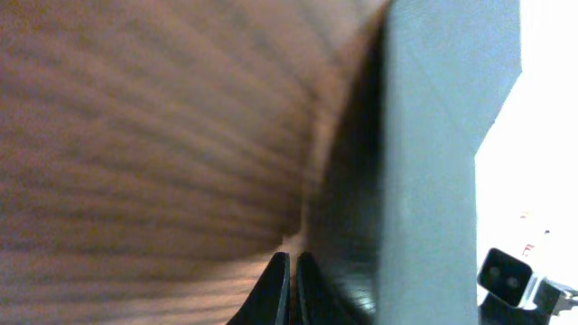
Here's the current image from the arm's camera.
What's the range from the camera to the surface at (529,306), in inches? A rough figure will do. Reply in plain English.
=> The z-distance from the camera to the surface at (529,306) is 10in.
What's the length of the vector from the surface at (275,221) to the surface at (150,174), in inches? A rough figure will do. Reply in plain English.
=> Measured in 3D, the distance from the surface at (275,221) to the surface at (150,174) is 2in.
Which would the camera see as farther away: the surface at (275,221) or the surface at (132,171)? Reply in plain English.
=> Of the surface at (275,221) and the surface at (132,171), the one sitting further away is the surface at (275,221).
Calculate the distance from the surface at (222,39) to the surface at (529,306). Answer in inches. A rough figure will do. Reply in plain English.
=> The Euclidean distance from the surface at (222,39) to the surface at (529,306) measures 13in.
How far into the scene is the surface at (136,226), counting from the camera, in inches? A rough figure will do. Reply in plain English.
=> The surface at (136,226) sits 3in from the camera.
What is the direct line distance between the surface at (132,171) and the surface at (292,34), in inches? A rough figure will do. Reply in plain English.
=> The surface at (292,34) lies at a distance from the surface at (132,171) of about 2in.
